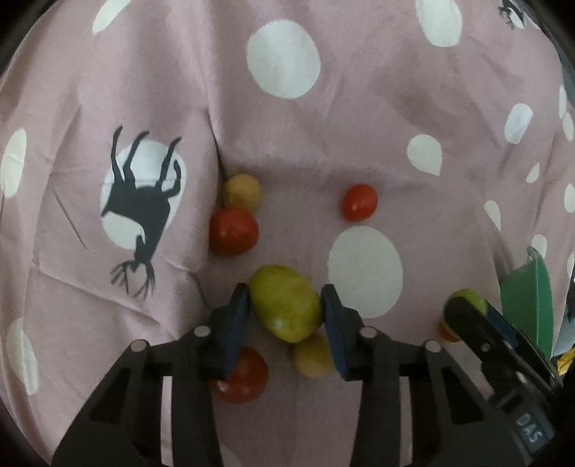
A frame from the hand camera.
Comparing the surface at (193, 74) and the surface at (335, 221), the more distant object is the surface at (335, 221).
The depth of the surface at (337, 259) is 6 in.
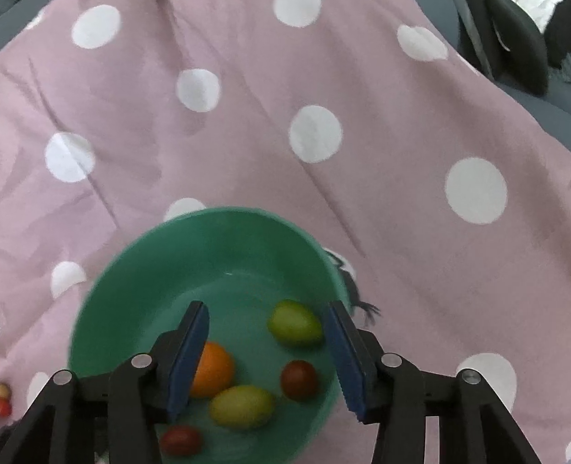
Comparing the surface at (395, 242) and the surface at (231, 404), the more distant object is the surface at (395, 242).
The depth of the surface at (274, 14) is 12 in.
